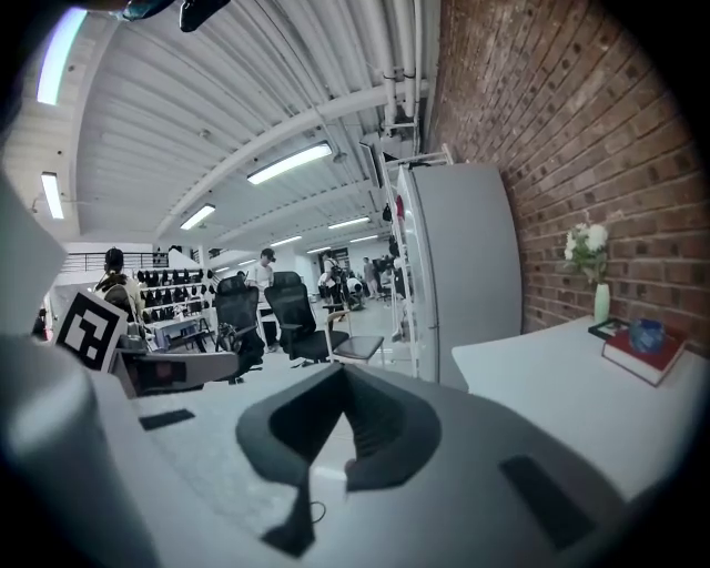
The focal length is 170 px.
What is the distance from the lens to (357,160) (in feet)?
7.902

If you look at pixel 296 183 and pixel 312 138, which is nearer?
pixel 312 138

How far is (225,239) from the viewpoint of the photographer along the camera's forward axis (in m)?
3.416

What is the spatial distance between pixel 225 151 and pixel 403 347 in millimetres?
3340

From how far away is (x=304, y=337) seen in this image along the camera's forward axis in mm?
1580

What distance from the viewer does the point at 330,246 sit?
397.5cm

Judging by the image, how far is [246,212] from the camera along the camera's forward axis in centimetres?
307.8

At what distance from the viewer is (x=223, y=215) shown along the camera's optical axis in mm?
2862

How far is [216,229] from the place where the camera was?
3.102 m

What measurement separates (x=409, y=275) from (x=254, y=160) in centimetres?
248.8

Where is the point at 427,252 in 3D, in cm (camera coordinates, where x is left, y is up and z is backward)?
(-37.6, 14.8, -75.7)

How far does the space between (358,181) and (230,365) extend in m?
3.671

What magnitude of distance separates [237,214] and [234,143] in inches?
72.95

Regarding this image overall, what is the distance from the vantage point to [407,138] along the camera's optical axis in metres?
1.625

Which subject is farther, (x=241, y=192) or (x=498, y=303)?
(x=241, y=192)

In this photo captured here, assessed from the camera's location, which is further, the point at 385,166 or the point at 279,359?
the point at 279,359

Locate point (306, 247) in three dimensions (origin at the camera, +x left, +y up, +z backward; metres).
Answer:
(1.047, 0.862, -3.990)

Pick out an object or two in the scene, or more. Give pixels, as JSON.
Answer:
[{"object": "red book", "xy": [643, 352]}]
